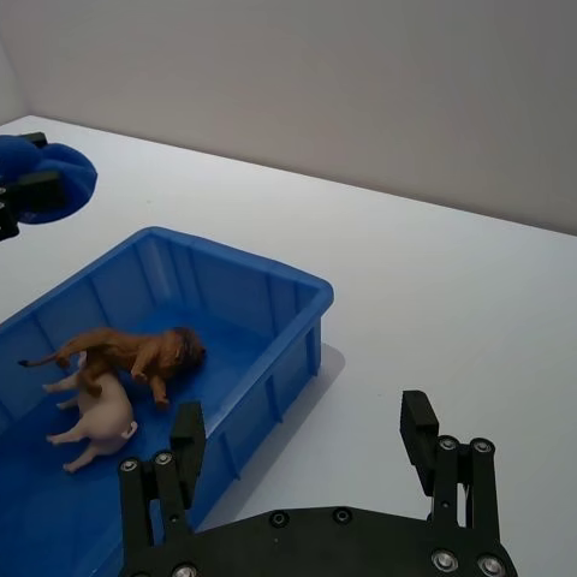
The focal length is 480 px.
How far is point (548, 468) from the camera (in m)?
0.281
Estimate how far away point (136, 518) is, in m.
0.127
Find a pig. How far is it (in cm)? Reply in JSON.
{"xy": [107, 423], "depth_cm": 29.6}
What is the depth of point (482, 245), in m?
0.454
